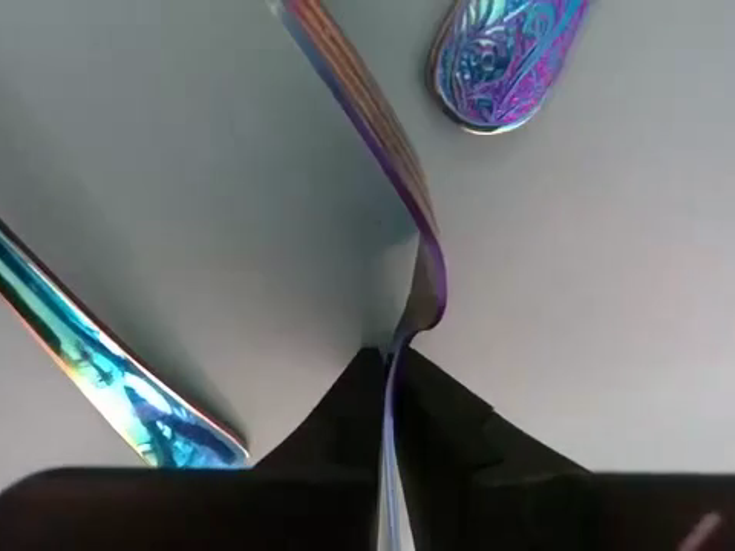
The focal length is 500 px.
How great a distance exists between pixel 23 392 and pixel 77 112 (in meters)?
0.07

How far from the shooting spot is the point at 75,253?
0.09m

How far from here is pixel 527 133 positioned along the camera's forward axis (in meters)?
0.09

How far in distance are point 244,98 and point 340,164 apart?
1.9cm

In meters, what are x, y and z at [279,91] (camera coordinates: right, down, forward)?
(-0.014, -0.029, 0.077)

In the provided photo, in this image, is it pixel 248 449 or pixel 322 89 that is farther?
pixel 248 449

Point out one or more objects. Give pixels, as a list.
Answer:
- iridescent blue-purple utensil (369, 138)

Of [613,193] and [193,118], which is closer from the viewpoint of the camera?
[193,118]

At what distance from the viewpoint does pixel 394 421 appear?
92 mm

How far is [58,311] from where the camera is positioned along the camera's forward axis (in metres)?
0.09

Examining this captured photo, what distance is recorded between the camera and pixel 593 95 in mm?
87

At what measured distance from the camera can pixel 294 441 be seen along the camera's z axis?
0.06 m

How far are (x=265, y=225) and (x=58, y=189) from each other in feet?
0.11

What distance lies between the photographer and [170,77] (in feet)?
0.24

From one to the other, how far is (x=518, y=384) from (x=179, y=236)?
0.10 m

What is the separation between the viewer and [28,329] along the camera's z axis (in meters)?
0.09

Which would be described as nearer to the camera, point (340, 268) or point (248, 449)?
point (340, 268)

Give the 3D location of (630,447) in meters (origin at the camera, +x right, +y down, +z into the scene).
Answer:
(0.085, 0.056, 0.166)
